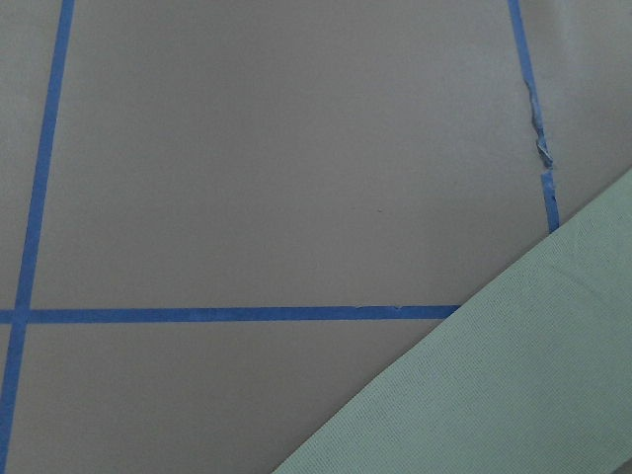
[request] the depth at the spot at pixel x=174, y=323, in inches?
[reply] Approximately 12.8 in.
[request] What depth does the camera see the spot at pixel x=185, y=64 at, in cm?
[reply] That's 38.1 cm.
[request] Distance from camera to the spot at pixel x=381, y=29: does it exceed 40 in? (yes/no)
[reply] No
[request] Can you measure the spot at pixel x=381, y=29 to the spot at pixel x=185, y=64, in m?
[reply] It comes to 0.174 m.
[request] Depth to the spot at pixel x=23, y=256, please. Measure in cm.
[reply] Looks like 32.8 cm.
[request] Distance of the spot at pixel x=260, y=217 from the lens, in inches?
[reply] 13.8 in, roughly.
